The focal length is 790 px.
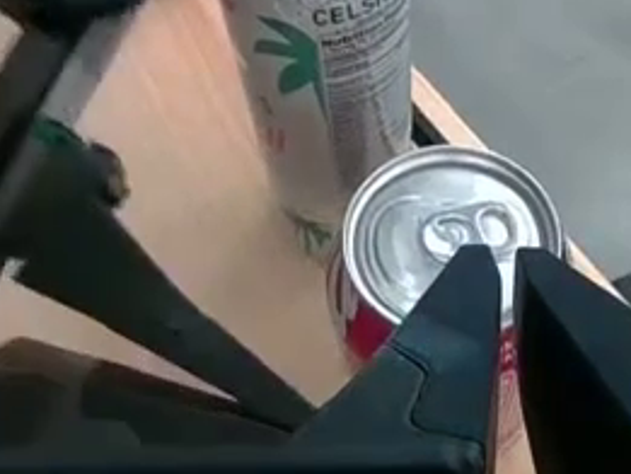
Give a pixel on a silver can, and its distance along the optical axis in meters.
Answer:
(315, 10), 0.206 meters

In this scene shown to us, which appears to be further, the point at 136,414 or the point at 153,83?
the point at 153,83

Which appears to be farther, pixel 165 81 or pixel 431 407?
pixel 165 81

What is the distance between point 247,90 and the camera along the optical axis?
0.253 metres

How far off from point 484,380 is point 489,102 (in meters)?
1.419

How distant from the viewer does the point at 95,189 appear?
159 mm

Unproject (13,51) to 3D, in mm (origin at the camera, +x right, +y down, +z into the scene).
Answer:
(-59, -37, 165)

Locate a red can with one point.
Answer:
(400, 240)

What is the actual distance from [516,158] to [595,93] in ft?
0.714

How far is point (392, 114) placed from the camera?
256mm

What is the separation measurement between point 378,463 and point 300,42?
0.625ft

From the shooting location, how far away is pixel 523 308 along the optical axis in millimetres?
94

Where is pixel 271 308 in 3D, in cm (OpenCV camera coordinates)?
(-1.6, 2.7, 32.3)

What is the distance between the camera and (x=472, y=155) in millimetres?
201

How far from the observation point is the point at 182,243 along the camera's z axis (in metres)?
0.344

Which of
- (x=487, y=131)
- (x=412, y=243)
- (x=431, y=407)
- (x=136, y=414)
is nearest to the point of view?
(x=431, y=407)

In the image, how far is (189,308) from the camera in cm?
17.2

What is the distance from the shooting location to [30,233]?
0.155 meters

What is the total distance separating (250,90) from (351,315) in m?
0.092
